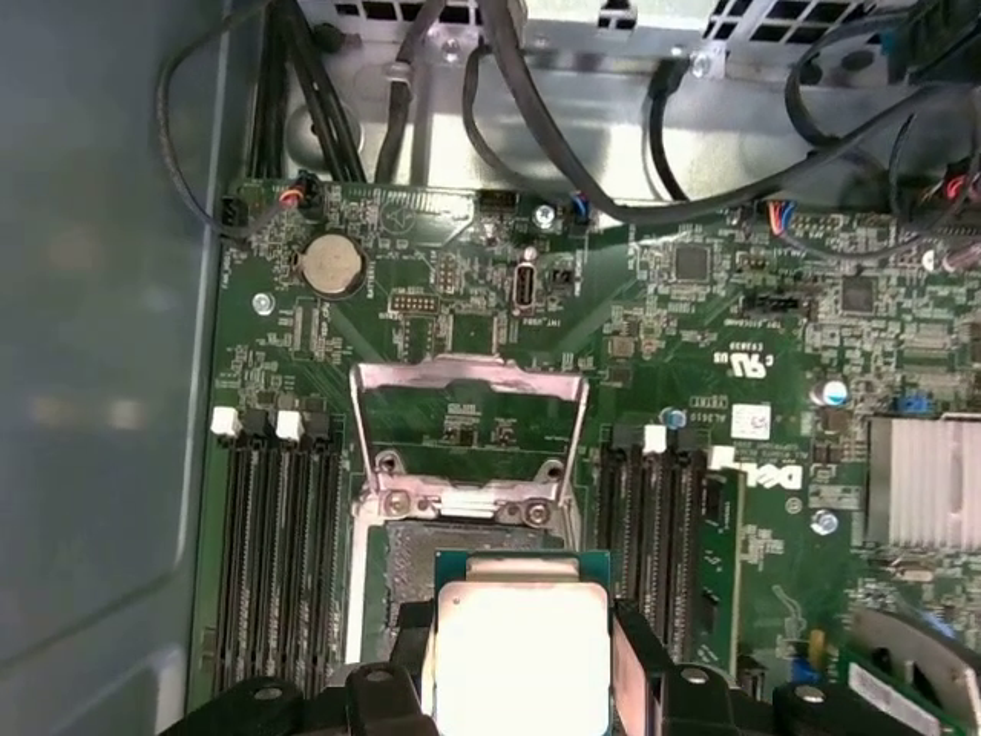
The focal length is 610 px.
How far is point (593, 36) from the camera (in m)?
0.135
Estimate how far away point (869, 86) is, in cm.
22.7
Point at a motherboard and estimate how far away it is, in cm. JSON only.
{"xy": [702, 402], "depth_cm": 20.7}
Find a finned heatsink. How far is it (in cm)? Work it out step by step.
Location: (925, 468)
Edge pixels: (924, 420), (924, 546)
Apparent size = 546 − 420 = 126 px
True size ≈ 4.1 cm
Depth = focal length × true size / apparent size = 610 × 4.1 / 126 = 19.8 cm
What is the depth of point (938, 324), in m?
0.208
